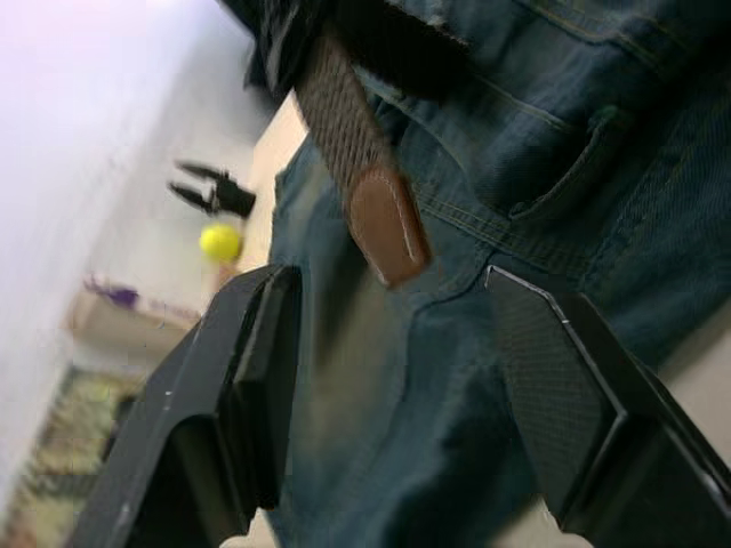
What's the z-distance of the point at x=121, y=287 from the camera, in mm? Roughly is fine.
About 616mm.
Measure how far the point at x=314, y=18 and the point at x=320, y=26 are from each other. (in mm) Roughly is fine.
About 4mm.
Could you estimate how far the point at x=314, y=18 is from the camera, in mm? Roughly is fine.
About 184mm.
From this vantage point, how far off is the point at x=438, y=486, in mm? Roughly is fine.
About 182mm.
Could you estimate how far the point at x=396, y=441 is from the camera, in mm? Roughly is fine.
About 225mm.
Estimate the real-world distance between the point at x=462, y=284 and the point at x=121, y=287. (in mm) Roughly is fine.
About 552mm.
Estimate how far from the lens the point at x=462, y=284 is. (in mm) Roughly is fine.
About 222mm.
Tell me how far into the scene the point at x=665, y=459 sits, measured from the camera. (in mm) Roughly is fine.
About 54mm.
